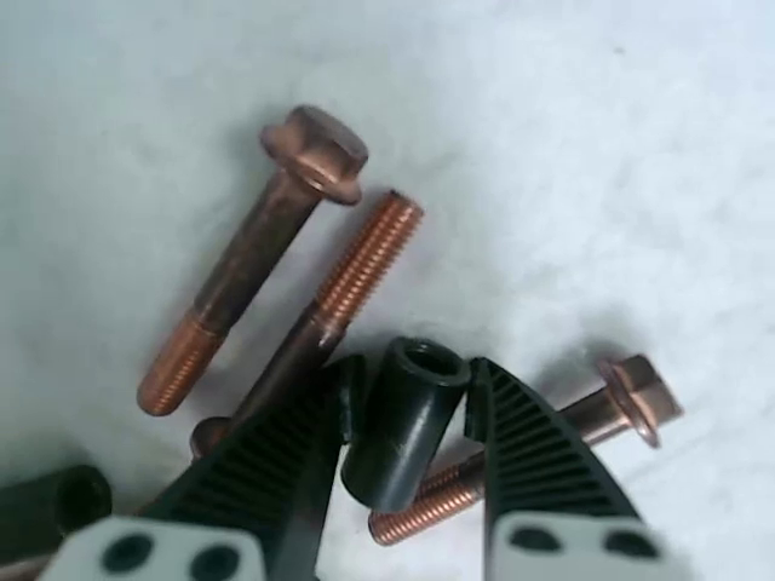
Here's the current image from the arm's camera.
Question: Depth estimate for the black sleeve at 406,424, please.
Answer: That's 4.7 inches.

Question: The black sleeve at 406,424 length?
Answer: About 1.6 inches.

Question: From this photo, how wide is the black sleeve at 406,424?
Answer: Around 0.7 inches across.

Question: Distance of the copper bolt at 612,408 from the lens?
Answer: Roughly 4.9 inches from the viewpoint.

